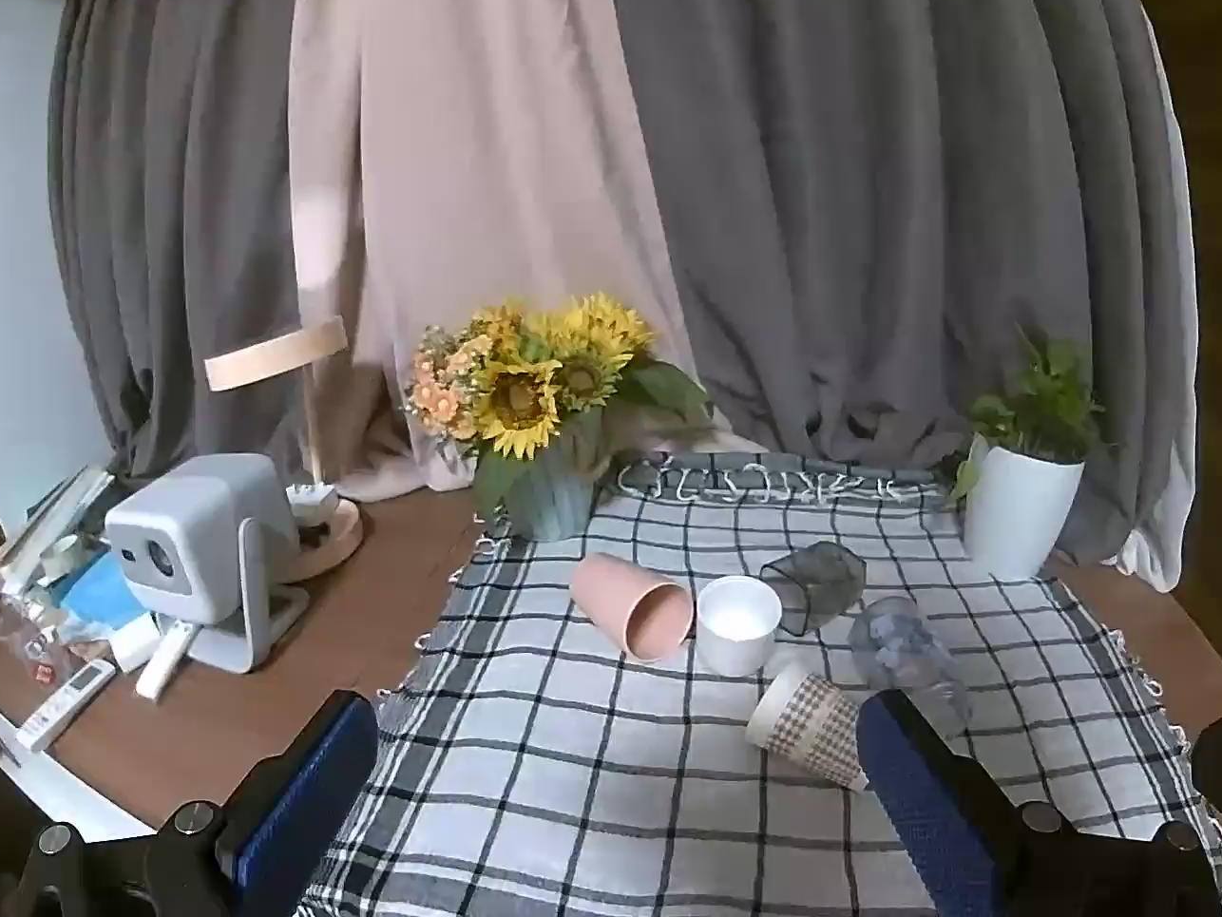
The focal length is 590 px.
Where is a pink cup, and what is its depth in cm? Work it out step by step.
Pixel: (600, 588)
Edge pixels: (612, 640), (646, 570)
Size in pixels = √((646 - 612)² + (640 - 570)²) = 78 px
True size ≈ 6.4 cm
Distance from the camera = focal length × true size / size in pixels = 590 × 6.4 / 78 = 48.4 cm
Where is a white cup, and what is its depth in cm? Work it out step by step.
Pixel: (736, 610)
Edge pixels: (737, 676), (740, 576)
Size in pixels = √((740 - 737)² + (676 - 576)²) = 100 px
True size ≈ 8.1 cm
Distance from the camera = focal length × true size / size in pixels = 590 × 8.1 / 100 = 47.8 cm
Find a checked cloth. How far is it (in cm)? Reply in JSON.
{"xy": [567, 832], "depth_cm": 34.5}
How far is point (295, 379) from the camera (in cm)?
83.0
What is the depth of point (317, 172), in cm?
58.1
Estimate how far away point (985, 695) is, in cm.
41.6
